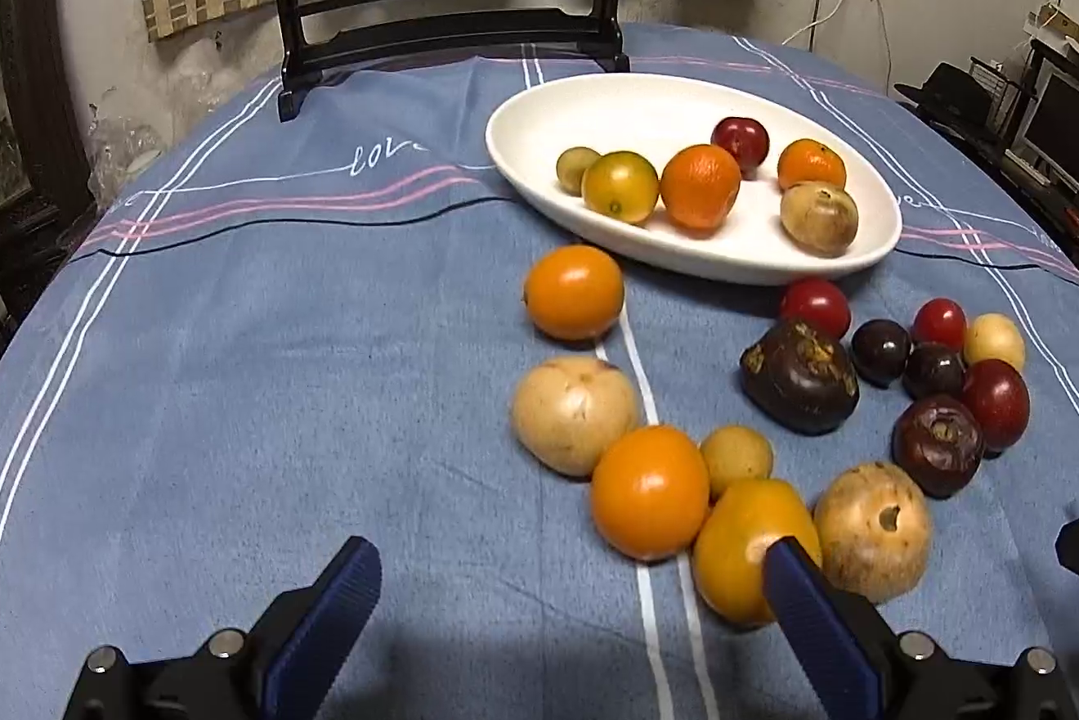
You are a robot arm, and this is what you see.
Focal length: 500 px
Input: What's the orange near (649, 492)'s width in inches?
Output: roughly 1.3 inches
Input: what is distance of the white plate to the camera
(Unit: inches)
Output: roughly 13.1 inches
Input: Using depth, how far is the dark red round fruit near (812, 299) from the orange near (649, 492) in inches?
Output: roughly 4.8 inches
